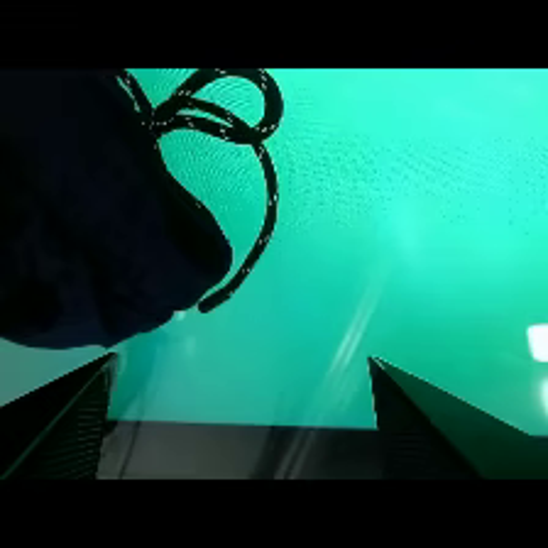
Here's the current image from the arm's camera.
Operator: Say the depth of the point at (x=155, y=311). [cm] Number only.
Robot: 25.7
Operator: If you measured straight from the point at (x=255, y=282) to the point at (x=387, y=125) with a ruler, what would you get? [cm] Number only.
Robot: 8.0
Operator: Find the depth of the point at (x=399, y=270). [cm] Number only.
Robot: 20.3
